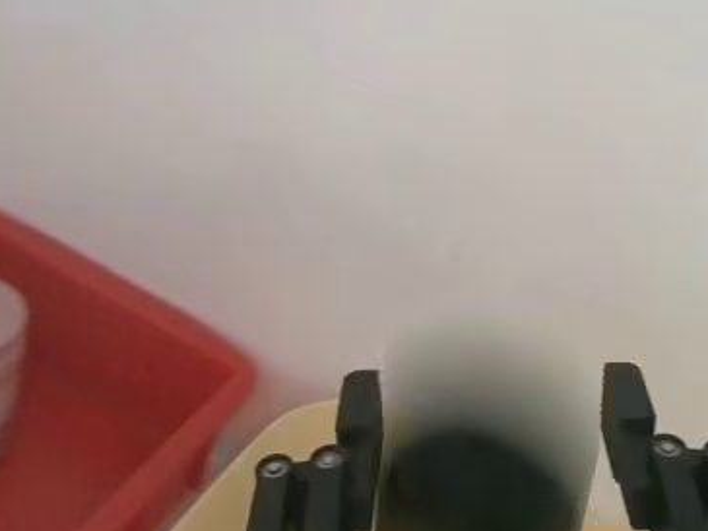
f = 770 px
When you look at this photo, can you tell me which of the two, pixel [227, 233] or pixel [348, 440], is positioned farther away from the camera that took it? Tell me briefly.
It's pixel [227, 233].

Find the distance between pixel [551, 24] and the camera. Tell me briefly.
It's roughly 24.8 centimetres from the lens.

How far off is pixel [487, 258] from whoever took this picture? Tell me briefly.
Somewhere near 30.2 centimetres.

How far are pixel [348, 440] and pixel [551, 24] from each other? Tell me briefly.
About 16.2 centimetres, straight-line.

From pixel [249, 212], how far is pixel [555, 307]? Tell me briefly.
Just about 13.8 centimetres.

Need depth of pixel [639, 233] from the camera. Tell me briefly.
It's 26.9 centimetres away.

